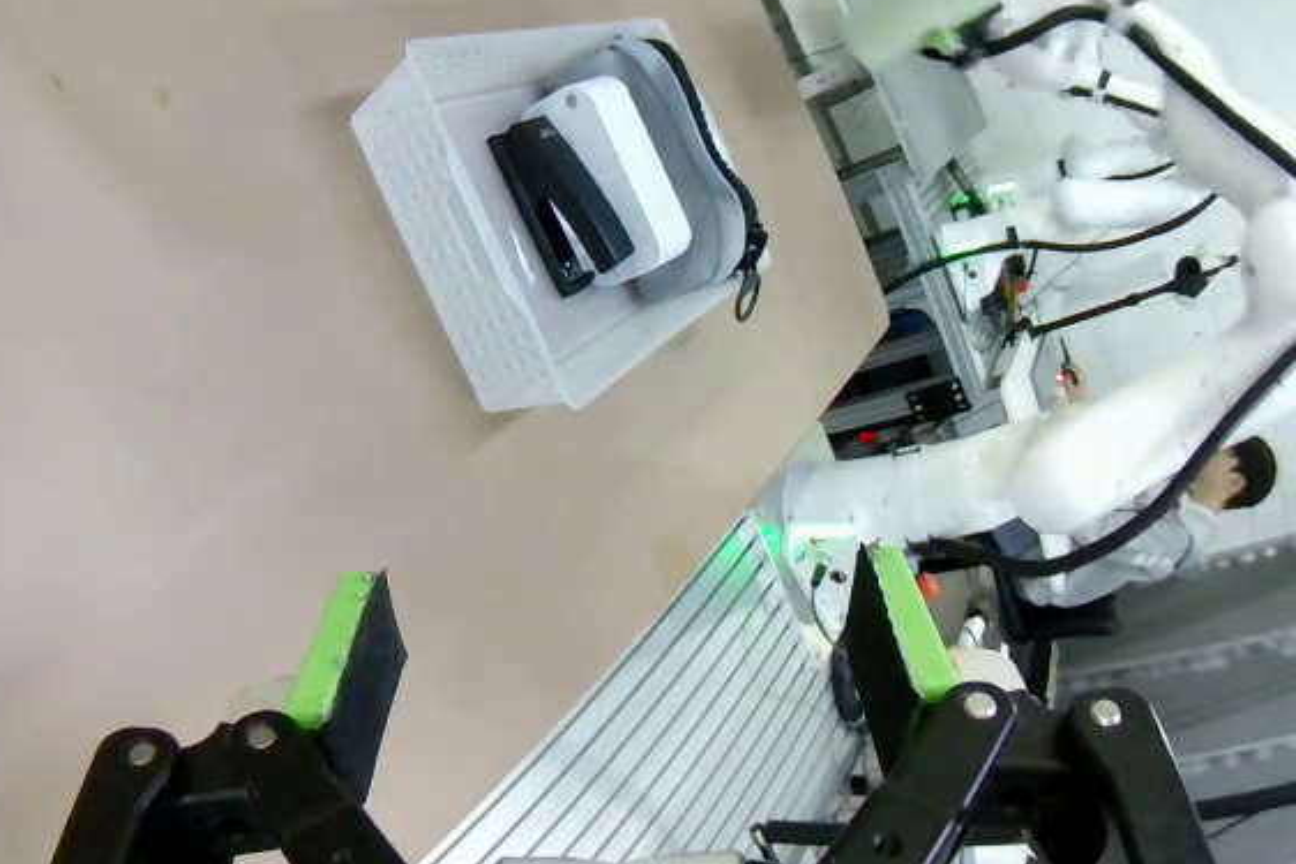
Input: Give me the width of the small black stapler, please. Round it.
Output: From the image, the width of the small black stapler is estimated at 5 cm.
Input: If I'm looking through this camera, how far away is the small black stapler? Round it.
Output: The distance between the camera and the small black stapler comes out to 54 cm.
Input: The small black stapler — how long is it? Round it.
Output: Based on the photo, the length of the small black stapler is estimated at 11 cm.
